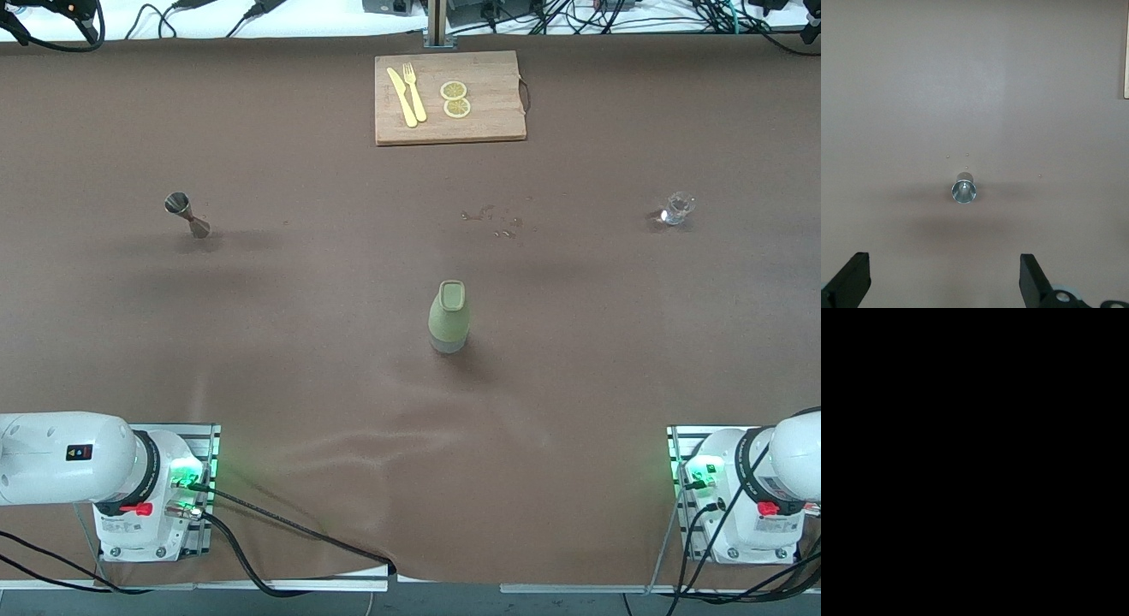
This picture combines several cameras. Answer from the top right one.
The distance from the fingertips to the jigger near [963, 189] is 40.7 cm.
